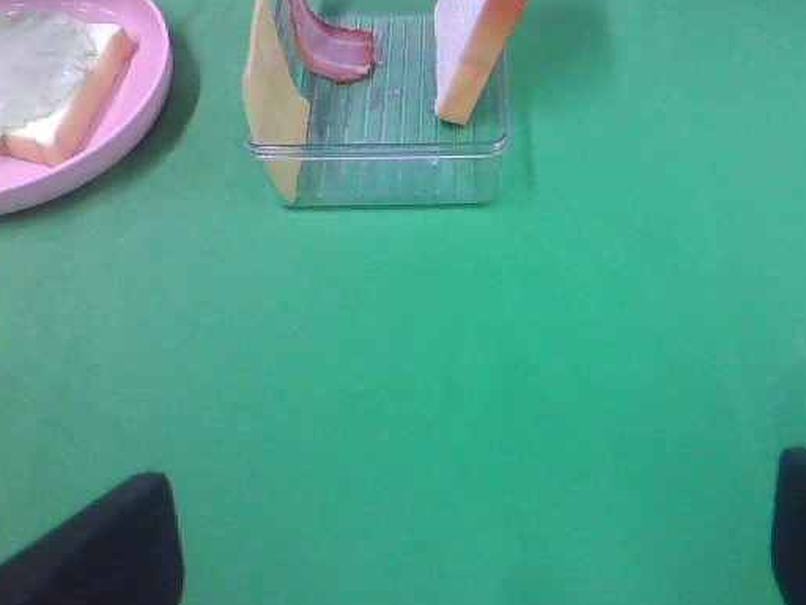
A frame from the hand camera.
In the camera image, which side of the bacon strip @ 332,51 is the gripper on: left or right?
right
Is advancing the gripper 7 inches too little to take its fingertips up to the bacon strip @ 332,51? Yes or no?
yes
